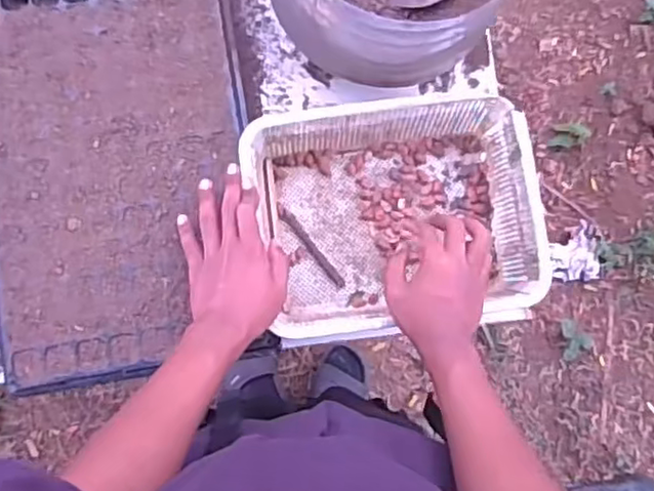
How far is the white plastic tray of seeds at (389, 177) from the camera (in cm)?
68.7
